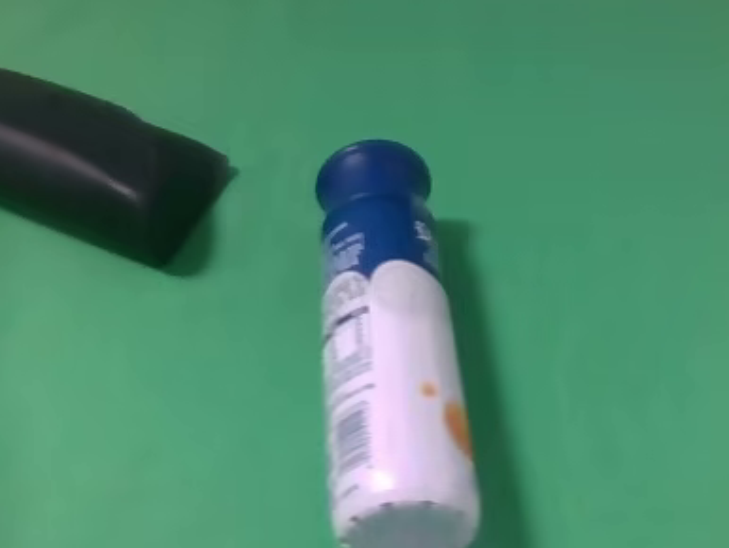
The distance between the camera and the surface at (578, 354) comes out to 47.6 centimeters.
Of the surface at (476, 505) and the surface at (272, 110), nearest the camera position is the surface at (476, 505).
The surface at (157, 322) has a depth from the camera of 49.3 centimeters.
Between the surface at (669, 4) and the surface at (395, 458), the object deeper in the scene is the surface at (669, 4).
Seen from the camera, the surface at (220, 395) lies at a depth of 46.5 centimeters.
